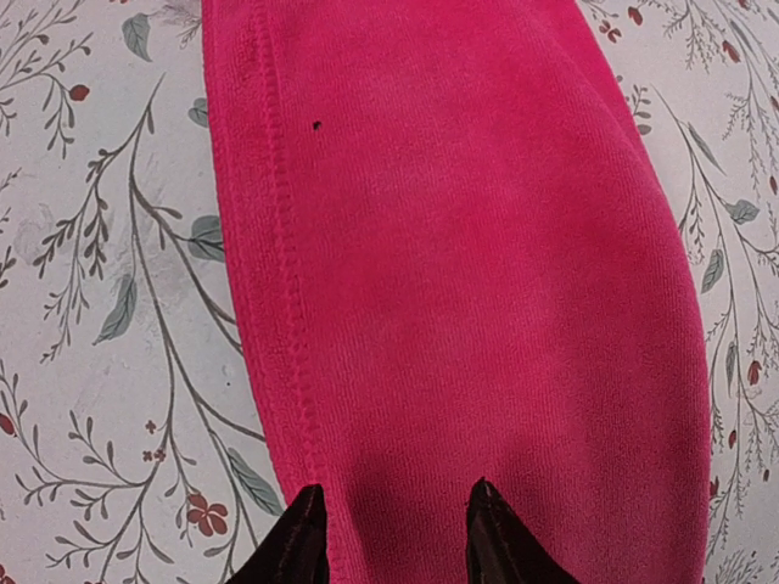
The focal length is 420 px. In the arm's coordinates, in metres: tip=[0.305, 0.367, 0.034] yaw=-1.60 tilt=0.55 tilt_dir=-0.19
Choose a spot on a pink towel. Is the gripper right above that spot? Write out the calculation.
Pink towel: pixel (466, 304)
Going straight down, the gripper lands at: (390, 476)
Gap right in the image ~ 0.024 m
Gap up in the image ~ 0.050 m
Image right, in the arm's axes = (cos(yaw), sin(yaw)) = (cos(-1.60), sin(-1.60)) = (-0.029, -1.000)
Image up, in the arm's axes = (-sin(yaw), cos(yaw)) = (1.000, -0.029)
Move = gap right * image right + gap up * image up = 0.024 * (-0.029, -1.000) + 0.050 * (1.000, -0.029) = (0.049, -0.025) m
Goal = tip + move = (0.305, 0.367) + (0.049, -0.025) = (0.354, 0.342) m
Distance to move = sqrt(0.049**2 + (-0.025)**2) = 0.055 m
Lined up (within 0.02 m)? 0.055 >= 0.02, so no
